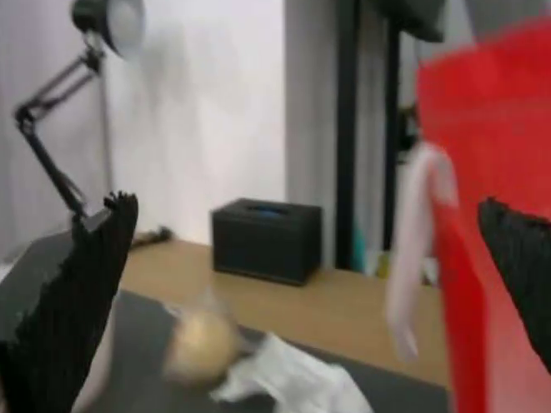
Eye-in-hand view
From the tissue at (297, 388) to the red bag wall at (538, 185) it is 343 millimeters.
From point (124, 96) to point (187, 359) it is 767 millimeters.
From point (55, 265) to point (309, 315) it is 597 millimeters.
From point (296, 330) to point (287, 150) it is 349 millimeters.
Looking at the red bag wall at (538, 185) and the tissue at (297, 388), the camera sits closer to the red bag wall.
Seen from the camera, point (309, 315) lies at a depth of 661 millimeters.
Looking at point (124, 96) and point (296, 330), what sits nearer the lens is point (296, 330).
In camera coordinates, point (223, 40) has a depth of 910 millimeters.
